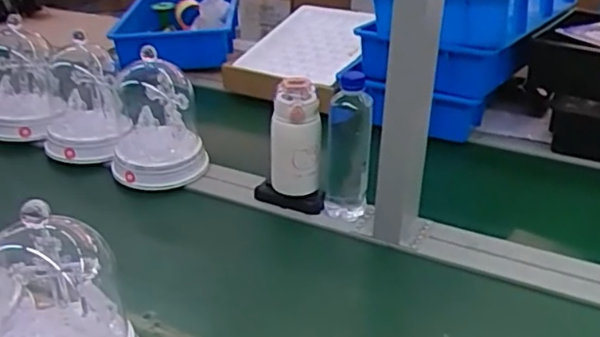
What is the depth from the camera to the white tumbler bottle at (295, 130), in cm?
90.3
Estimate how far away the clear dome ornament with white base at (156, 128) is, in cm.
100.5
